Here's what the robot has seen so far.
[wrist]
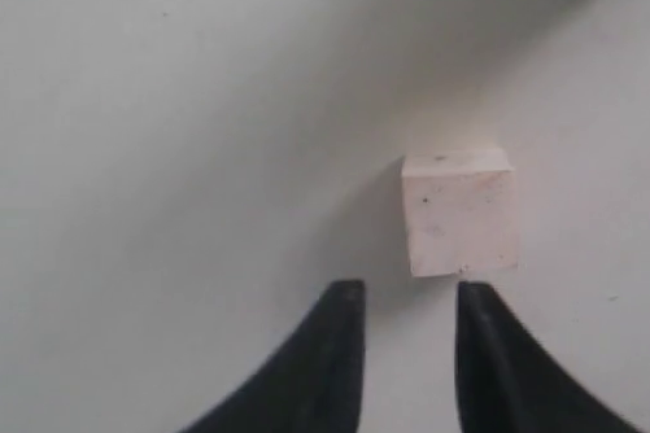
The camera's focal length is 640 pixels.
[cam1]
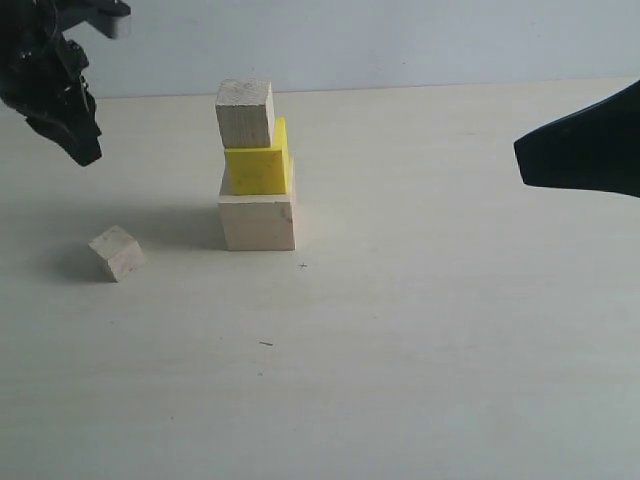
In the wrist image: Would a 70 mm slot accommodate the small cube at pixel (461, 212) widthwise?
Yes.
